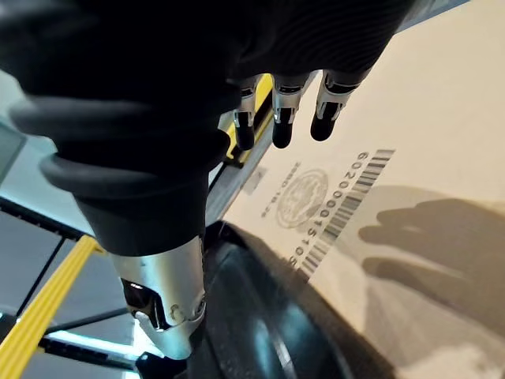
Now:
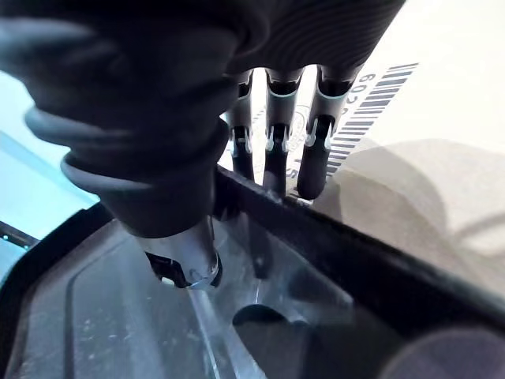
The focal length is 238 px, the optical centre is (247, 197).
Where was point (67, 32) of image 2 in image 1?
on the gripper
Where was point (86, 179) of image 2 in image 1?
on the gripper
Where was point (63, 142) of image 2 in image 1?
on the gripper
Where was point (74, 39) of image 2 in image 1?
on the gripper
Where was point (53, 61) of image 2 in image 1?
on the gripper
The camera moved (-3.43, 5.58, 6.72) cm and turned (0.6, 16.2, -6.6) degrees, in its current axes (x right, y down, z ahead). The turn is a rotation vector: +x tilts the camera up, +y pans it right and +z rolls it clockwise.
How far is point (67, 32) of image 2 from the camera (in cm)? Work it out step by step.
Match in image 1: it moves with the camera, so can't triangulate
Depth by eye ≈ 3.5 cm
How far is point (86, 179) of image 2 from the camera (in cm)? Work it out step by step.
Match in image 1: it moves with the camera, so can't triangulate
Depth by eye ≈ 5.6 cm
